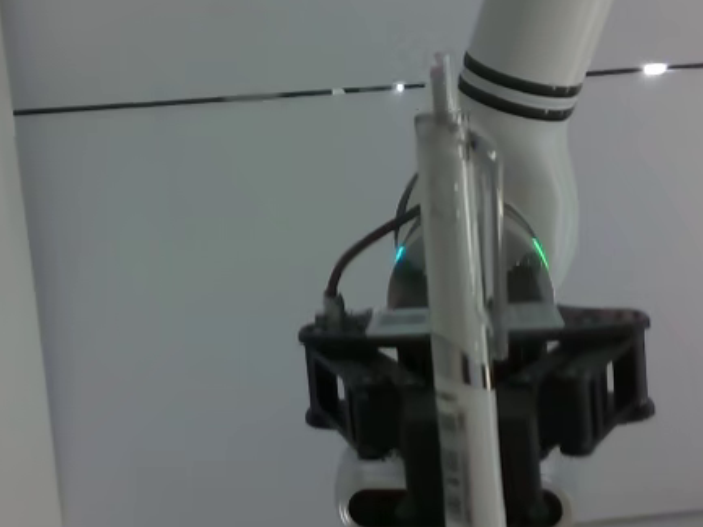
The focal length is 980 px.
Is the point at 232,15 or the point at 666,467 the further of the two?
the point at 666,467

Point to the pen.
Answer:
[460, 362]

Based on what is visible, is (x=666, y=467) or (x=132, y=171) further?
(x=666, y=467)

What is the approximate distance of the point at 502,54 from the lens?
413mm

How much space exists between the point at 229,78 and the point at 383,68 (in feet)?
0.43

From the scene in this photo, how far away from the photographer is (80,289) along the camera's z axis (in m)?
0.83

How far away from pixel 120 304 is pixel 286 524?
251mm

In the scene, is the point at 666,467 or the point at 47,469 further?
the point at 666,467

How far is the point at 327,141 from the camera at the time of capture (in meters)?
0.83

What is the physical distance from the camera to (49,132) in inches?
31.57

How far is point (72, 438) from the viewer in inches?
33.88

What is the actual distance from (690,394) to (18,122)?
63.6 cm

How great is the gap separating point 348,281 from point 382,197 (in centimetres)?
7.9

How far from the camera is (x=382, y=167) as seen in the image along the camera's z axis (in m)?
0.84

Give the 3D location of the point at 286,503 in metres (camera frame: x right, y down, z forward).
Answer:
(-0.059, 0.216, 0.896)

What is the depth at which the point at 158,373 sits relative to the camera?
0.86 metres

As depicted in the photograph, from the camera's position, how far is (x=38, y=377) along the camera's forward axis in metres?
0.79

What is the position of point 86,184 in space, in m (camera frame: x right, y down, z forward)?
(-0.222, -0.067, 0.815)
